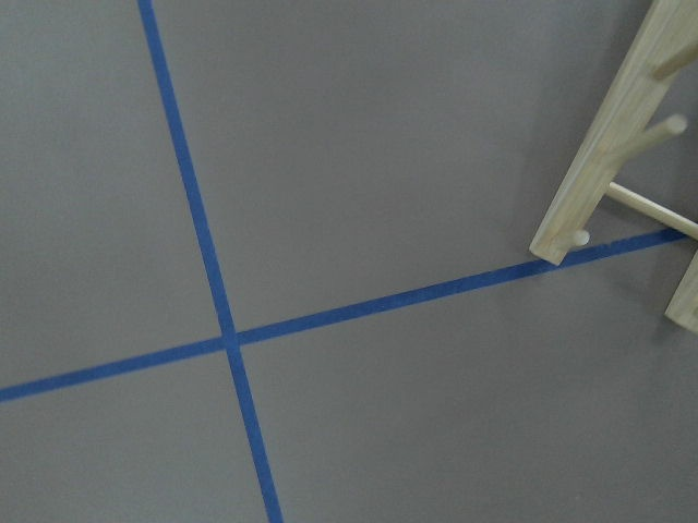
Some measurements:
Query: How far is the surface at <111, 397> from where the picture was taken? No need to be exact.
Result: Somewhere near 358 mm.
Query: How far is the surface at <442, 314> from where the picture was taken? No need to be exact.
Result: Somewhere near 348 mm.
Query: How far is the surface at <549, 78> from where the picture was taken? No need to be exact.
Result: Somewhere near 346 mm.
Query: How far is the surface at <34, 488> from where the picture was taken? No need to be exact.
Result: Somewhere near 360 mm.
